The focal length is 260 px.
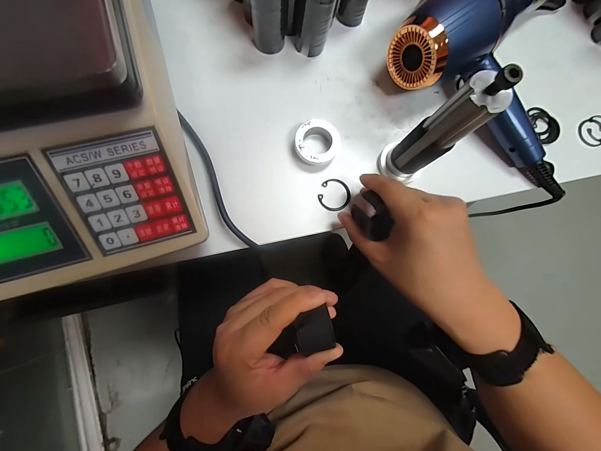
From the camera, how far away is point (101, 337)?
0.905 metres

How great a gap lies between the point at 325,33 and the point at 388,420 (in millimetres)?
421

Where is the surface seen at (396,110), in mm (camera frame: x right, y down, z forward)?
(116, -139, 309)

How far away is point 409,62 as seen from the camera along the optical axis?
0.266 metres

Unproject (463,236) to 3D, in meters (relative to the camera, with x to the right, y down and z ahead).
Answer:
(0.127, 0.008, 0.199)

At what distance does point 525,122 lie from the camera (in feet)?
0.929

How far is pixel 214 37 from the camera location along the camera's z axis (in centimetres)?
29.2

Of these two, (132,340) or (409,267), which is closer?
(409,267)

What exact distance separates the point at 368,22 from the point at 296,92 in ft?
0.437

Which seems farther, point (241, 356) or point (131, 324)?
point (131, 324)

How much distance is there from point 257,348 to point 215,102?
0.829 ft

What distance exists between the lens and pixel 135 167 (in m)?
0.193

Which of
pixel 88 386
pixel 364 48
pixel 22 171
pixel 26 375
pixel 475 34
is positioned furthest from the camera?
pixel 88 386

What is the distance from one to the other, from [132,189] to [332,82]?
24.5 cm

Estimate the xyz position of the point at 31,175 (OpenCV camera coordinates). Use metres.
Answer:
(-0.190, -0.035, 0.181)

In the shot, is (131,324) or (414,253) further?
(131,324)

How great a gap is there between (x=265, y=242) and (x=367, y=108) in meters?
0.199

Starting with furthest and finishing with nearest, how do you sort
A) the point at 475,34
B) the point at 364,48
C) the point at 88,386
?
the point at 88,386 > the point at 364,48 > the point at 475,34

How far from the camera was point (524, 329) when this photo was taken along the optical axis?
210mm

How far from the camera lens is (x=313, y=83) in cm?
30.4

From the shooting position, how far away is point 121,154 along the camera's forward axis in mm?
188

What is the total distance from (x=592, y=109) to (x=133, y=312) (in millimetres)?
1325

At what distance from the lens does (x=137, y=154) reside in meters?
0.190
